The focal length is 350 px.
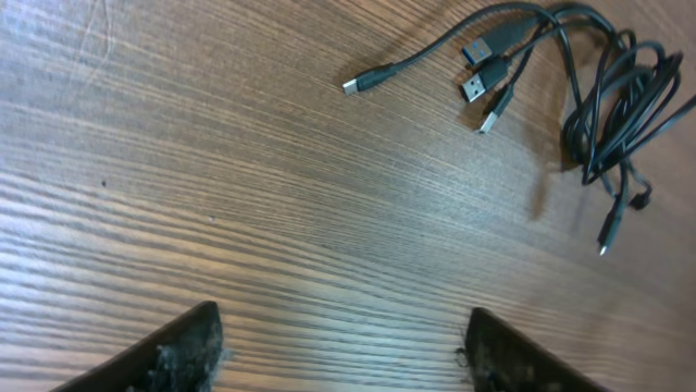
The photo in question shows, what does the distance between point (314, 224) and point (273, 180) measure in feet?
0.118

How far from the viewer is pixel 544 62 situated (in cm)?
22.3

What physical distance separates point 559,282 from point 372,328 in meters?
0.181

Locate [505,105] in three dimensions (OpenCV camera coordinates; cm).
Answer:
(9.3, -5.4, 20.8)

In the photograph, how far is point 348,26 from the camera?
17.2 centimetres

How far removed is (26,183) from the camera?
14.5 cm

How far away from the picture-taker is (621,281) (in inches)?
13.58

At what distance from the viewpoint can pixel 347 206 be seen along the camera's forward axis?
205 millimetres

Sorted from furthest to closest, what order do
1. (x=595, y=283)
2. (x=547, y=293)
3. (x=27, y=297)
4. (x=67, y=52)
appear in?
(x=595, y=283) > (x=547, y=293) > (x=27, y=297) > (x=67, y=52)

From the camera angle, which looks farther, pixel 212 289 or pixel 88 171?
pixel 212 289

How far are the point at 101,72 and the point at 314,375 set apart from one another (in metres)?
0.211

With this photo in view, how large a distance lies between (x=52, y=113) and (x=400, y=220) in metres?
0.179

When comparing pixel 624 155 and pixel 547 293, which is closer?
pixel 624 155

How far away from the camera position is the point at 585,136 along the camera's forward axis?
0.236 m

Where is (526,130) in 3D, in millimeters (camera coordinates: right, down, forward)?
(120, -45, 236)

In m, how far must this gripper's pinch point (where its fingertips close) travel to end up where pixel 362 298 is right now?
0.140

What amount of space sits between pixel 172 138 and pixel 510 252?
0.242m

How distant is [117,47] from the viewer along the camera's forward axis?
0.142 m

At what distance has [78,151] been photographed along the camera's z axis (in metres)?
0.148

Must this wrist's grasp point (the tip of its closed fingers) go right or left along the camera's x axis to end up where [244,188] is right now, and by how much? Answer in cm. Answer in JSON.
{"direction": "left", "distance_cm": 5.2}

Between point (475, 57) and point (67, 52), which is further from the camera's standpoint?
point (475, 57)

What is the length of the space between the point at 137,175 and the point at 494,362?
159 mm

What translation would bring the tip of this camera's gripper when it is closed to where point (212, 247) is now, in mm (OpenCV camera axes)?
(-70, -7, 88)

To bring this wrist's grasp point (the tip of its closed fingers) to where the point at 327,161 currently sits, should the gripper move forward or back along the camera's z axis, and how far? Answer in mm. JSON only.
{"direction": "forward", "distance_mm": 96}

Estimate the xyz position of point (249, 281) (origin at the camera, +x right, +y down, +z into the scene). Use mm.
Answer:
(-55, 47, 197)

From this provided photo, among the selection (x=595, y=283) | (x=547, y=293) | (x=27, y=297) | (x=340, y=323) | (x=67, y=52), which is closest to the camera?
(x=67, y=52)

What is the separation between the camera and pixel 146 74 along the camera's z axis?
0.148 meters
